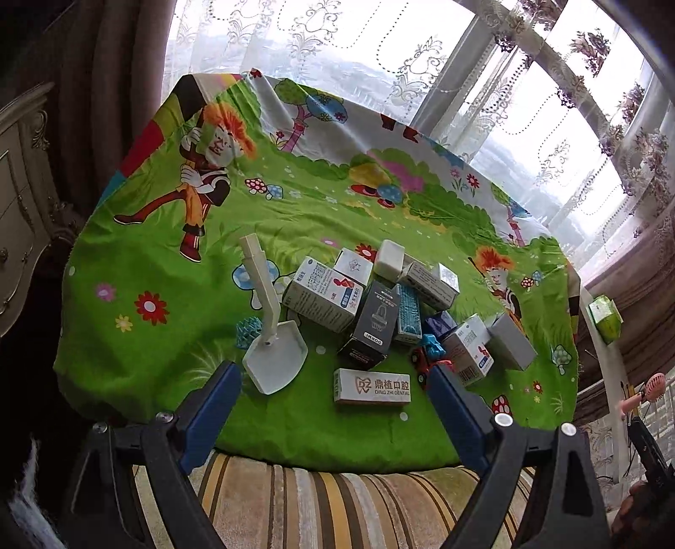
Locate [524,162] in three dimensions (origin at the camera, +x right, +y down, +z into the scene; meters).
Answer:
(0.535, -0.361, 0.511)

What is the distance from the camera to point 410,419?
23.9 centimetres

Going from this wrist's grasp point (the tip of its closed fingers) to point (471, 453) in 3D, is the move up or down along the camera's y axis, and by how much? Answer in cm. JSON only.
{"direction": "down", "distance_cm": 1.7}

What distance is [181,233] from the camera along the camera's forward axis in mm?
244

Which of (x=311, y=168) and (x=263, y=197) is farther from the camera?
(x=311, y=168)

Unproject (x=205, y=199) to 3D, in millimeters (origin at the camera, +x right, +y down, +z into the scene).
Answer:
(-162, -117, 286)

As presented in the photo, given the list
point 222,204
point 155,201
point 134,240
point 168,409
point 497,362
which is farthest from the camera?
point 497,362

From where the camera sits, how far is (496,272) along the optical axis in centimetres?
50.3

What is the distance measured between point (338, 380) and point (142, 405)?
17.4cm

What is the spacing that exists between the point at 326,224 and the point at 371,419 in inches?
10.59

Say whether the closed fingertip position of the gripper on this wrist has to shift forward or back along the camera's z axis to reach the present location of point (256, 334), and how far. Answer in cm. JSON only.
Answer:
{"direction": "forward", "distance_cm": 8.5}

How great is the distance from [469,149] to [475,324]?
0.492 meters

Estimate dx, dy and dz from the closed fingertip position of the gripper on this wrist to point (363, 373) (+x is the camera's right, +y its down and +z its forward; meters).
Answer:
(0.029, 0.042, 0.105)

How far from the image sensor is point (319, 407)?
21.7cm

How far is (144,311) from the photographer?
18.8cm

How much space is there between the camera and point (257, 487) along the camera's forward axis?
0.138 meters

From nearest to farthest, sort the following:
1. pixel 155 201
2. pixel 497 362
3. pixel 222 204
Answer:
pixel 155 201 → pixel 222 204 → pixel 497 362

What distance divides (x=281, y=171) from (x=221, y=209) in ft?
0.498

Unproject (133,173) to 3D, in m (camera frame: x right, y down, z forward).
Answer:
(-0.214, -0.127, 0.195)

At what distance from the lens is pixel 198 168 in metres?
0.288

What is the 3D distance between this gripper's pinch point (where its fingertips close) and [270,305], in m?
0.076

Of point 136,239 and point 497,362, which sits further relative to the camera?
point 497,362

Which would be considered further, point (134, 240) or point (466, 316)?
point (466, 316)

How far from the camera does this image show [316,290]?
239mm

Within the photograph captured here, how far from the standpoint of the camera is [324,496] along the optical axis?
146mm

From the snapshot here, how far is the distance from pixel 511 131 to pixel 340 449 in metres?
0.764

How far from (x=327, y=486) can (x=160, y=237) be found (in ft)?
0.908
